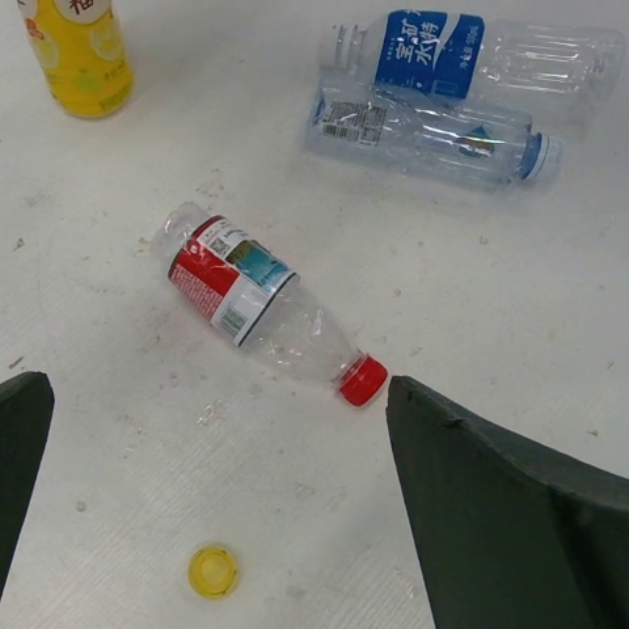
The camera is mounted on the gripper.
- From the camera's view, which side of the yellow cap seen at 210,564 should you push, right or left, to slide it toward the yellow-orange juice bottle seen at 102,71?
= right
- If pixels are streamed from the bottom row upward, does the plain bluish bottle seen at 469,143 arrive before the red cap seen at 364,379?
= no
- If a robot mixed up left and right and fetched what it thought was the right one of the yellow-orange juice bottle seen at 102,71 and the yellow cap seen at 210,564 in this image, which would it bring, the yellow cap seen at 210,564 or the yellow-orange juice bottle seen at 102,71?
= the yellow-orange juice bottle
- From the camera's angle, does the plain bluish bottle seen at 469,143 head right if it's pushed away from the red cap seen at 364,379?
= yes
